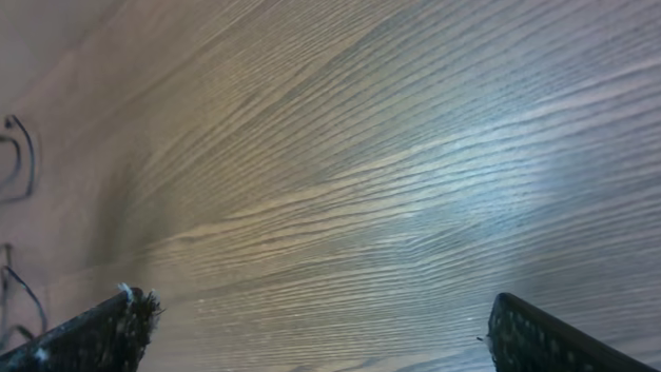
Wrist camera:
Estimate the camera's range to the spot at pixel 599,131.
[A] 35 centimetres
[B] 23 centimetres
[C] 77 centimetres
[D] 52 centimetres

[B] 23 centimetres

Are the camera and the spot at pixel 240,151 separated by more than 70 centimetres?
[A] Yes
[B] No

[B] No

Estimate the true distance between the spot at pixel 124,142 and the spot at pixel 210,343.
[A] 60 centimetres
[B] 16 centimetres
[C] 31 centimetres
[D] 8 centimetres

[C] 31 centimetres

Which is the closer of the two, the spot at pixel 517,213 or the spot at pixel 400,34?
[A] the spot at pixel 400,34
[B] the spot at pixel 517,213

[B] the spot at pixel 517,213

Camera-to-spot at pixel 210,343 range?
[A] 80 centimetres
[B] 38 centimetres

[B] 38 centimetres

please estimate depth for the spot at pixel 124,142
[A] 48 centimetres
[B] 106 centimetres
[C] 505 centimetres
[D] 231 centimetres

[A] 48 centimetres

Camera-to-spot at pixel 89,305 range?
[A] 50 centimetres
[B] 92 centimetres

[A] 50 centimetres

